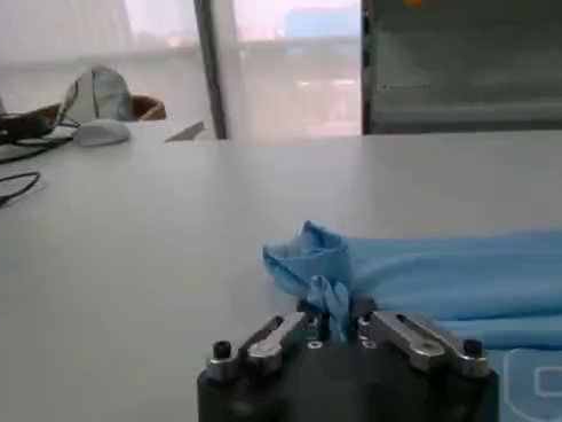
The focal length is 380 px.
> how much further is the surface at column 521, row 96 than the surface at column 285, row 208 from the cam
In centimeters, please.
62.3
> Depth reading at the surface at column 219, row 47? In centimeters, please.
170.0
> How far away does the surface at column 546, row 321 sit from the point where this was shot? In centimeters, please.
18.7
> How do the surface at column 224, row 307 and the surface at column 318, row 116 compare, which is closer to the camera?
surface at column 224, row 307
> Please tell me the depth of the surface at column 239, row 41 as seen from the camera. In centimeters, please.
166.2
